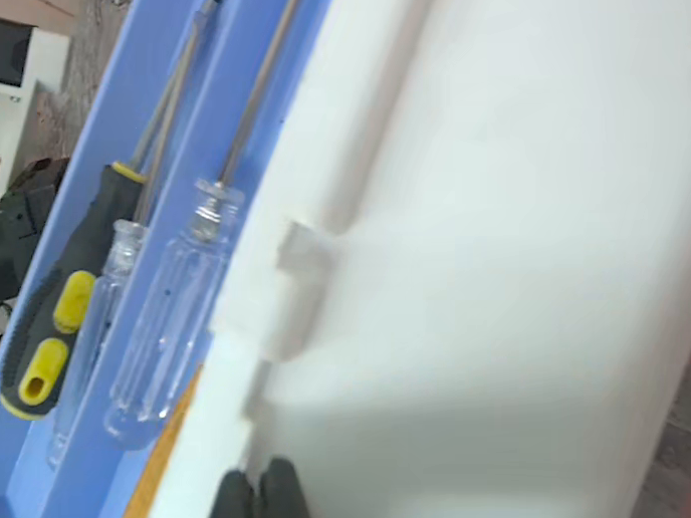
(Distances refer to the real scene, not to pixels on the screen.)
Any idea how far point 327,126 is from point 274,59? 15.7 centimeters
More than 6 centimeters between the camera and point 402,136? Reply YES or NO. YES
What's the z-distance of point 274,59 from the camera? 23.6 centimeters
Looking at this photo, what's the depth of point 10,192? 31.9 centimeters
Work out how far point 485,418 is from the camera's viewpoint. 8.9 centimeters
